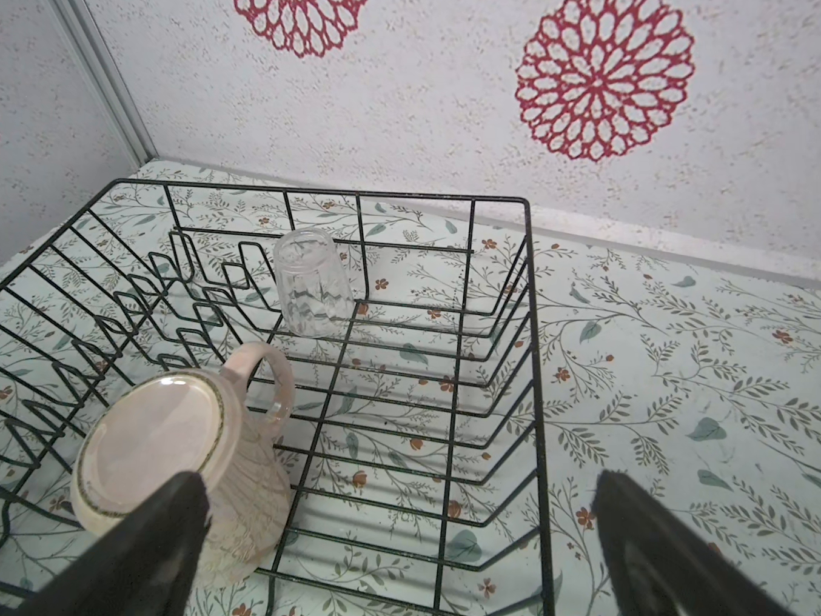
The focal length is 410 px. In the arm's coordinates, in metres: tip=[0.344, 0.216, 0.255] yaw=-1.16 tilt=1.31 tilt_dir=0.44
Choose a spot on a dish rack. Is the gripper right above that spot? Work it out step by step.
Dish rack: at (413, 436)
Going straight down, the gripper lands: below the image
Offset right in the image ≈ -0.010 m
Offset up in the image ≈ 0.124 m
Image right, in the arm's axes = (cos(yaw), sin(yaw)) = (cos(-1.16), sin(-1.16)) = (0.399, -0.917)
Image up, in the arm's axes = (-sin(yaw), cos(yaw)) = (0.917, 0.399)
Move = offset right * image right + offset up * image up = -0.010 * (0.399, -0.917) + 0.124 * (0.917, 0.399) = (0.110, 0.059) m
Target = tip + move = (0.344, 0.216) + (0.110, 0.059) = (0.454, 0.275) m
Length of the move = sqrt(0.110^2 + 0.059^2) = 0.125 m
Lined up (within 0.02 m)? 0.125 >= 0.02, so no
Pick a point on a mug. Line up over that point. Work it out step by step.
Mug: at (182, 424)
Going straight down, the gripper lands: below the image
Offset right in the image ≈ -0.125 m
Offset up in the image ≈ 0.073 m
Image right, in the arm's axes = (cos(yaw), sin(yaw)) = (cos(-1.16), sin(-1.16)) = (0.399, -0.917)
Image up, in the arm's axes = (-sin(yaw), cos(yaw)) = (0.917, 0.399)
Move = offset right * image right + offset up * image up = -0.125 * (0.399, -0.917) + 0.073 * (0.917, 0.399) = (0.017, 0.144) m
Target = tip + move = (0.344, 0.216) + (0.017, 0.144) = (0.361, 0.360) m
Length of the move = sqrt(0.017^2 + 0.144^2) = 0.145 m
Lined up already (within 0.02 m)? 0.145 >= 0.02, so no
